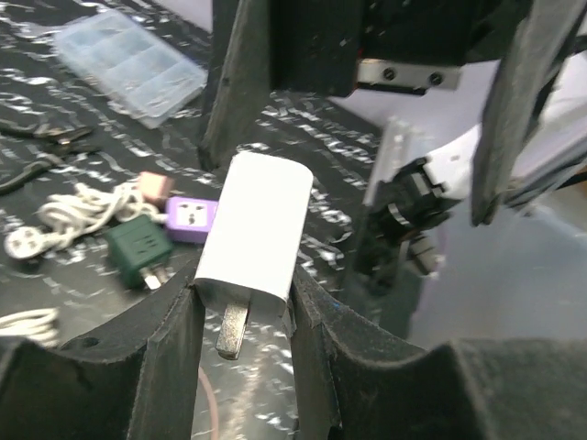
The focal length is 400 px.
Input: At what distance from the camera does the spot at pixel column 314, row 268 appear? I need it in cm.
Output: 57.5 cm.
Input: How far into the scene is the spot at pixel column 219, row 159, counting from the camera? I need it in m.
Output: 0.137 m.
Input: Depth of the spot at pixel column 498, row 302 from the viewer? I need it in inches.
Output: 27.1 in.
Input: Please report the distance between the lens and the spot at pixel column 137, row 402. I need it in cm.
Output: 5.8 cm.
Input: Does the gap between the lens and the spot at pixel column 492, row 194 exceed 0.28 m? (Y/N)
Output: N.
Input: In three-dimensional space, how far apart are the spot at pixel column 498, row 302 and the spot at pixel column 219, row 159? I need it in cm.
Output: 67.9 cm.
